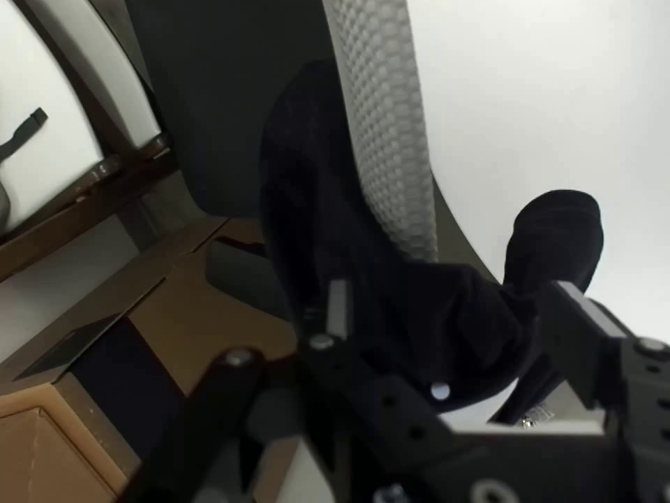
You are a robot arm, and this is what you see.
Tell me how far into the scene the point at [597, 93] sits, measured from the camera.
(A) 65.2 cm
(B) 42.9 cm
(B)
Which is closest to the camera between the point at [437, 342] and the point at [468, 178]?
(A) the point at [437, 342]
(B) the point at [468, 178]
(A)
The point at [137, 462] is how far from the camera?
(A) 39.7 cm
(B) 9.8 cm
(C) 80.1 cm
(D) 19.7 cm
(C)
Range to the point at [617, 343]?
(A) 26.6 cm
(B) 123.7 cm
(C) 12.3 cm
(D) 57.3 cm
(C)
Estimate the camera's range to the point at [640, 352].
(A) 3.6 cm
(B) 11.9 cm
(C) 6.5 cm
(B)
